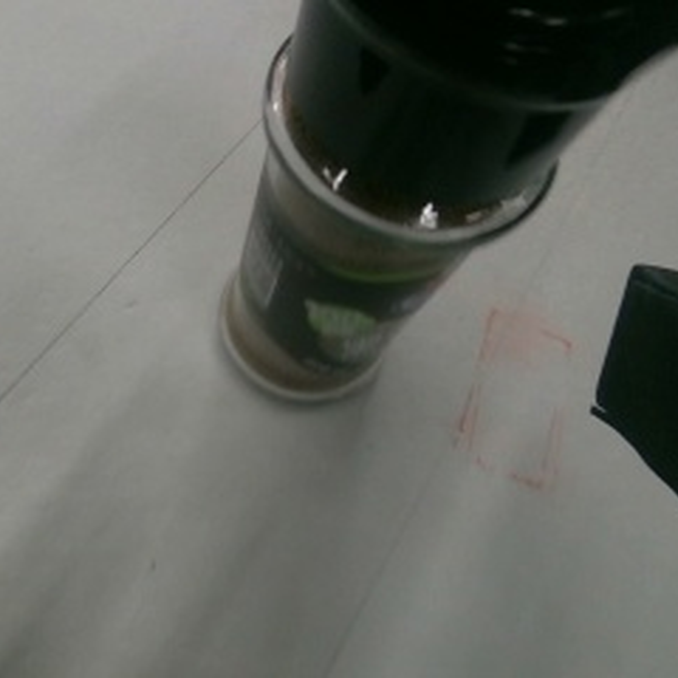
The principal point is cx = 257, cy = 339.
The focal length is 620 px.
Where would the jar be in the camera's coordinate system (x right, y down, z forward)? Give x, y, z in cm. [1.2, -0.9, 9.9]
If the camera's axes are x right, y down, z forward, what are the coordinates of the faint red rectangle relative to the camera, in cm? [6.6, 1.5, 15.8]
